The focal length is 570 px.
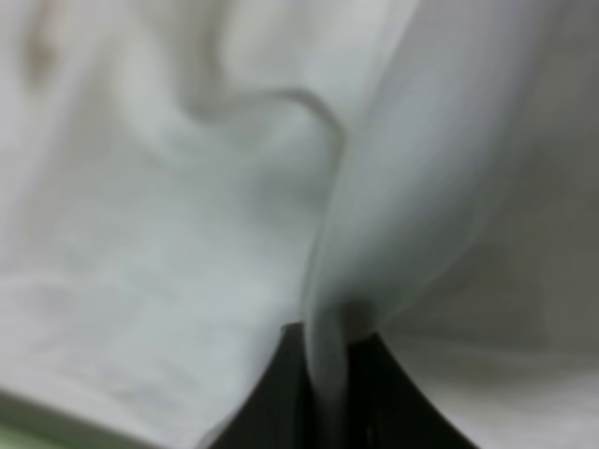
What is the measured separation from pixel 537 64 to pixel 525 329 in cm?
6.0

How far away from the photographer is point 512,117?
12.2 cm

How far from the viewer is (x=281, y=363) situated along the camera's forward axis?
0.103m

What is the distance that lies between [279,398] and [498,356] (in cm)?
6.9

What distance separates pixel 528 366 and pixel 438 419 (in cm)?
6.2

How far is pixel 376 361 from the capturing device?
102mm

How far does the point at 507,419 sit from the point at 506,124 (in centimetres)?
7.5

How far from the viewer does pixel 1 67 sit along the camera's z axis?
13.1 cm

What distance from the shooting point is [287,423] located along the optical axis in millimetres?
86

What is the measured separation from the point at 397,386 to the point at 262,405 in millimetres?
23

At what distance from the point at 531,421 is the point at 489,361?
0.021 m

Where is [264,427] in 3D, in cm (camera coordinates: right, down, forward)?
(-0.6, 3.0, 8.4)

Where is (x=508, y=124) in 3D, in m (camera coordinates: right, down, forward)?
(0.044, -0.022, 0.123)

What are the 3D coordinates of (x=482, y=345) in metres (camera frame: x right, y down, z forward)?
(0.043, 0.029, 0.139)

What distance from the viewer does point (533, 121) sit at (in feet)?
0.400

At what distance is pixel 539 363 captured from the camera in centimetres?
13.7

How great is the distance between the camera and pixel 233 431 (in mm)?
84

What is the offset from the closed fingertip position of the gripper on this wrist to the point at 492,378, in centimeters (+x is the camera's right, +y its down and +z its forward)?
(4.3, 0.7, 1.8)

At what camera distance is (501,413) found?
5.72 inches
